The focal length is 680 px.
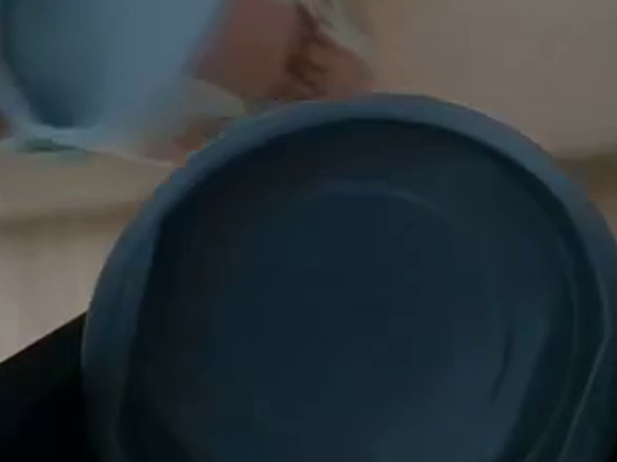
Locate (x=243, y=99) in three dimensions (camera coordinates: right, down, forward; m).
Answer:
(-0.013, -0.027, 0.140)

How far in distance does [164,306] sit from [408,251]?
32 mm

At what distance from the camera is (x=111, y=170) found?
0.21 metres

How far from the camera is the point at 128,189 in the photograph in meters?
0.20

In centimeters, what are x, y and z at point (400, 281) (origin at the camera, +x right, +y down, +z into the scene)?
(1.2, 0.6, 8.9)

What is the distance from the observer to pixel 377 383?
9.1cm

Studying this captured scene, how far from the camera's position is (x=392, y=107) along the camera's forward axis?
3.19 inches

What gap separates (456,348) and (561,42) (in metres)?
0.09

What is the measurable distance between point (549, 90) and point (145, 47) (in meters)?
0.09

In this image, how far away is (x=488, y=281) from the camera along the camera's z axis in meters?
0.09

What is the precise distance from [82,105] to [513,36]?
0.320 feet

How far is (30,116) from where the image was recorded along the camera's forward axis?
140mm

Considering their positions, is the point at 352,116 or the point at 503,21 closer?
the point at 352,116

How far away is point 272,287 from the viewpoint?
3.48 inches

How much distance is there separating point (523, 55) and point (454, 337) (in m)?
0.09

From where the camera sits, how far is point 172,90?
127 millimetres

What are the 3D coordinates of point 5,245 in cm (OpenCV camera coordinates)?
(-12.6, 0.6, 27.7)

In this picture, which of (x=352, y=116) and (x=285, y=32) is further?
(x=285, y=32)

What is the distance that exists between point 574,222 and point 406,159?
2.1 centimetres

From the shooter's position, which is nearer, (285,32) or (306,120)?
(306,120)

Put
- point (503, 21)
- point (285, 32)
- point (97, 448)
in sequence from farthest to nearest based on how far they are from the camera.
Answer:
point (503, 21), point (285, 32), point (97, 448)

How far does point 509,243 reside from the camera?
87 millimetres

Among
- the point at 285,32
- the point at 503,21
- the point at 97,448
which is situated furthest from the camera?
the point at 503,21
